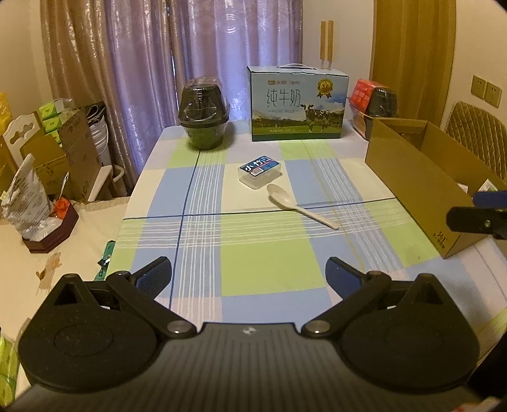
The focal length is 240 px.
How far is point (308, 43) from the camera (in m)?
1.168
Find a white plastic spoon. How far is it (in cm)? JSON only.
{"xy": [282, 198], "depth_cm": 46.0}
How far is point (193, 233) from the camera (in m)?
0.404
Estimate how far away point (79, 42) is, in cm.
102.5
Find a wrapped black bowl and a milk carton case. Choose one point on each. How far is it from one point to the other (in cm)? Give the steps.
Wrapped black bowl: at (204, 117), depth ≈ 55.1 cm
Milk carton case: at (298, 105), depth ≈ 60.0 cm
Difference across the image ≈ 25.0 cm
Depth difference = 60.0 − 55.1 = 4.9 cm
Total distance = √(difference across the image² + depth difference²) = √(25.0² + 4.9²) = 25.5 cm
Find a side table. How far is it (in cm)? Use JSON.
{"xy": [79, 234], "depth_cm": 75.8}
